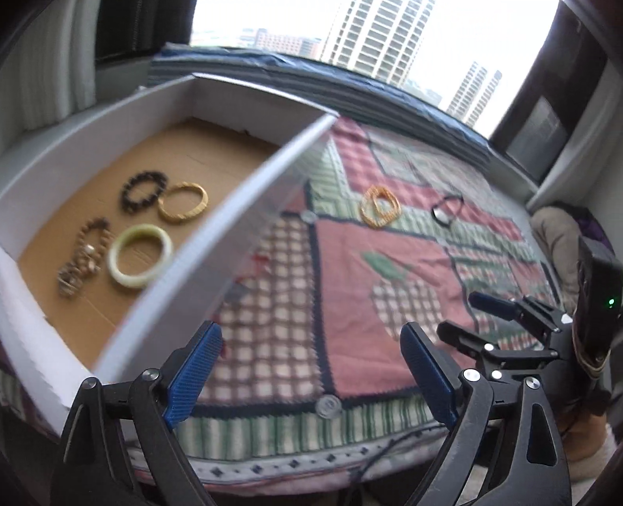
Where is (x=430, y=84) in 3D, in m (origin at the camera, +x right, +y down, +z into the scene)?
(0.443, -0.630, 0.666)

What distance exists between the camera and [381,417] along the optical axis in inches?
7.48

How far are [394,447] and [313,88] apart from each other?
746 mm

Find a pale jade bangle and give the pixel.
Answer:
[140,255]

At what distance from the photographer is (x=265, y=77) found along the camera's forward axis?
20.24 inches

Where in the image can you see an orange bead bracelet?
(380, 205)

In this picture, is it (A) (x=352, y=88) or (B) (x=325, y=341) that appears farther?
(A) (x=352, y=88)

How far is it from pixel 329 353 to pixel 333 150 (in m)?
0.403

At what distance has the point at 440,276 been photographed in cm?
33.5

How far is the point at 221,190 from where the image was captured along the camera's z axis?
310mm

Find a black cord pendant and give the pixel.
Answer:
[445,209]

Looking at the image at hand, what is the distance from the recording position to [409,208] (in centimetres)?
42.5

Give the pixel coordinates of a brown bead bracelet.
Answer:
(92, 233)

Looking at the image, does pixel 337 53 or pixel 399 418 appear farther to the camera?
pixel 337 53

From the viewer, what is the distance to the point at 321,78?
538mm

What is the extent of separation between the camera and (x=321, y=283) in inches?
10.57

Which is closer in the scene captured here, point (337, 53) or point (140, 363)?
point (140, 363)

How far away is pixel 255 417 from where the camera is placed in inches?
6.19

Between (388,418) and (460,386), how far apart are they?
0.175 meters

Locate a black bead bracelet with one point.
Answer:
(144,190)

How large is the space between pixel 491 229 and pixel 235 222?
59.5 cm

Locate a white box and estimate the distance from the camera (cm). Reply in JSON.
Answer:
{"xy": [217, 217], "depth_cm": 16.0}

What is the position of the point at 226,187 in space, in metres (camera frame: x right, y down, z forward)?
(-0.118, -0.091, 0.317)
